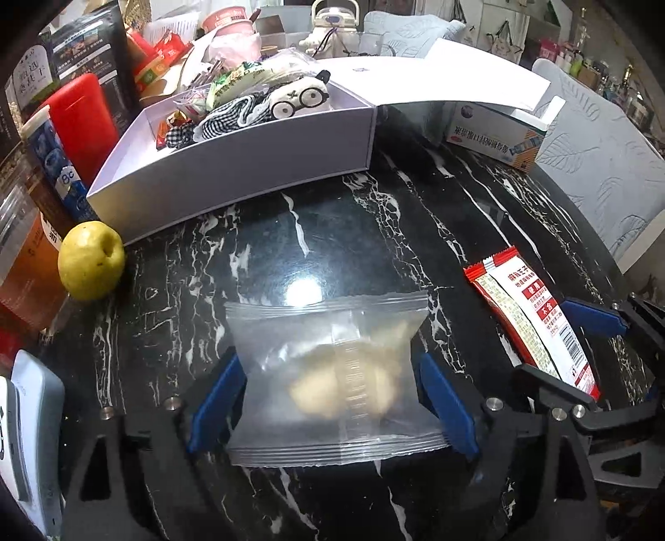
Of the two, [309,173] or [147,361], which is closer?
[147,361]

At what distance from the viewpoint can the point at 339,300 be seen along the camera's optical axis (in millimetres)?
136

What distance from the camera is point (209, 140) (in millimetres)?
129

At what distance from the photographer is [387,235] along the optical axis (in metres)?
0.16

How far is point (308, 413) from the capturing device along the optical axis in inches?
4.00

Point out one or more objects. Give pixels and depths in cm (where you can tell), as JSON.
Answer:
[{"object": "yellow-green fruit", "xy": [91, 259]}, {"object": "checkered cloth", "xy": [224, 118], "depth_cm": 19.3}, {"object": "red canister", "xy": [79, 121]}, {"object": "black marble table", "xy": [332, 241], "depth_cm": 15.8}, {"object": "medicine carton", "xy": [494, 137], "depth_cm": 21.2}, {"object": "open white box", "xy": [233, 166], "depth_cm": 15.2}]

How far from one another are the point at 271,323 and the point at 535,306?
0.529 ft

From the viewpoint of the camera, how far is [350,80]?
0.18 meters

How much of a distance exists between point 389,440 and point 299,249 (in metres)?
0.12

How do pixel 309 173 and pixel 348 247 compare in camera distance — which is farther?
pixel 309 173

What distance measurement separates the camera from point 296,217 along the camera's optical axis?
6.69 inches

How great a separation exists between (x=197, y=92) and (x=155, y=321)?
0.744 feet

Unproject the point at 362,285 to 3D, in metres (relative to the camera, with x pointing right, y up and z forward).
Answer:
(0.017, -0.002, 0.142)

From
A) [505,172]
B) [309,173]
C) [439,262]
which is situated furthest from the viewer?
[505,172]

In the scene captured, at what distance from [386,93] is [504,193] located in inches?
5.75

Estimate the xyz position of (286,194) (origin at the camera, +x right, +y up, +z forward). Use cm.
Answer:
(-3.3, 6.5, 18.3)

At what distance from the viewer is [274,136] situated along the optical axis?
14.6 centimetres

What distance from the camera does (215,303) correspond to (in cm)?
13.5
